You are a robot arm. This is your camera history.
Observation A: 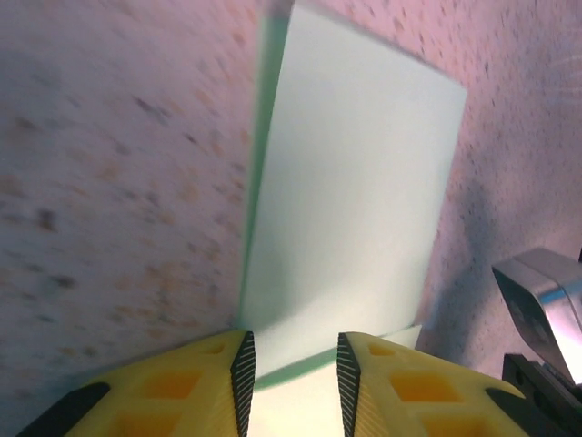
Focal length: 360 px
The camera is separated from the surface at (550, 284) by 13 cm.
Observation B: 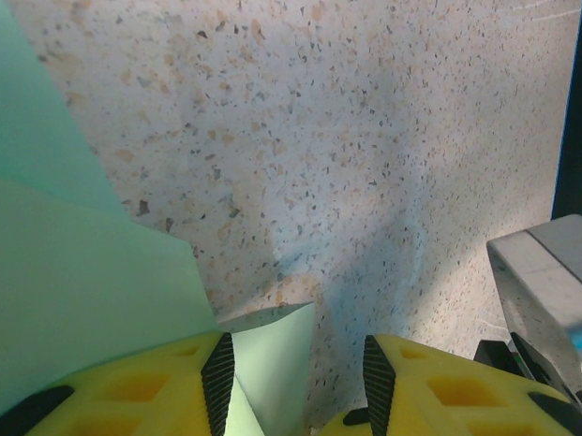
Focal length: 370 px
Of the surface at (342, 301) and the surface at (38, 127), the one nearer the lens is the surface at (38, 127).
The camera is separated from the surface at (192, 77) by 8 cm.
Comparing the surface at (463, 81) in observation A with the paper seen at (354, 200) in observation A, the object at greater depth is the surface at (463, 81) in observation A.
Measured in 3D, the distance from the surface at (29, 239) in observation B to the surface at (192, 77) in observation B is 5 cm.
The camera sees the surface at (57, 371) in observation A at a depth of 6 cm.
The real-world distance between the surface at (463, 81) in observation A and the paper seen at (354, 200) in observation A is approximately 8 cm.
